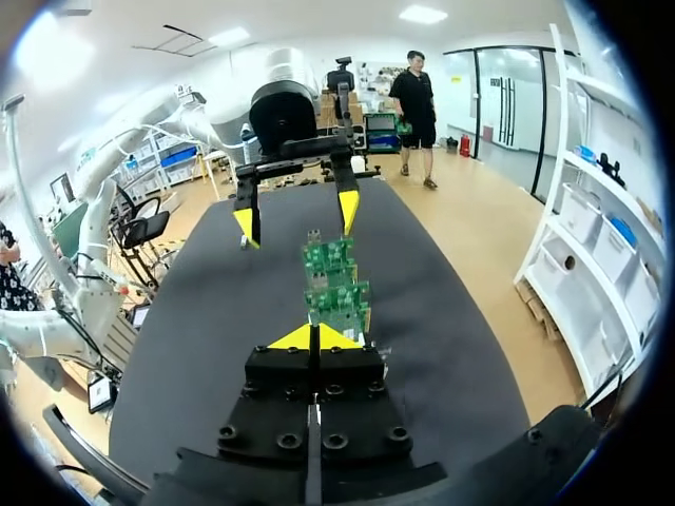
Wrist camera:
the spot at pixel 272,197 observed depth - 0.8 m
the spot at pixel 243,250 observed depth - 0.5 m
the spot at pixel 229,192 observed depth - 2.9 m
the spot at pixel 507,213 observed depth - 1.8 m
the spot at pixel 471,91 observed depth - 2.6 m
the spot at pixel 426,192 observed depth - 2.3 m
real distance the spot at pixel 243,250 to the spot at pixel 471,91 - 4.6 m
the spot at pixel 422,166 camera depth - 2.9 m
